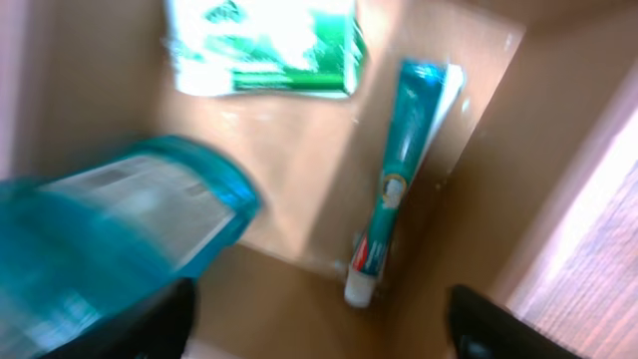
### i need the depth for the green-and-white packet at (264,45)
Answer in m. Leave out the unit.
0.157

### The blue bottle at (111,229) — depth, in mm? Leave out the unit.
110

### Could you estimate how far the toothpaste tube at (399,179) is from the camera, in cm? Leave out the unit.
18.3

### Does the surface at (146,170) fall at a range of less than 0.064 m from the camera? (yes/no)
no

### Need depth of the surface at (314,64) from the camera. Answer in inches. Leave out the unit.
6.2

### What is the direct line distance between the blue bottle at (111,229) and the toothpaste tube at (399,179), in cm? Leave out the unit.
13.8

